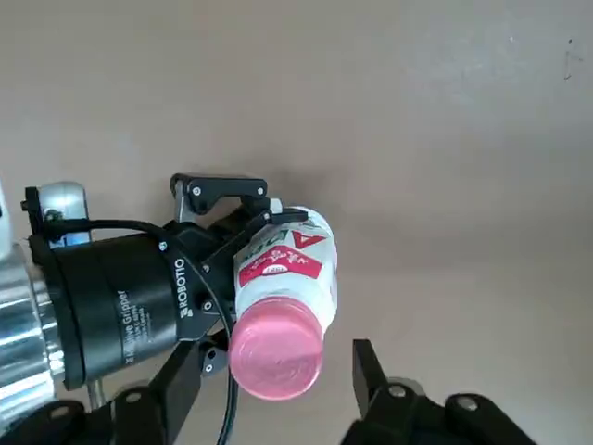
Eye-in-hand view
The extra depth of point (412, 53) over the pink cap at (276, 347) is 156 mm.
In this image, the depth of point (218, 115) is roughly 323 mm.
Point (310, 379) lies at roughly 150 mm from the camera.
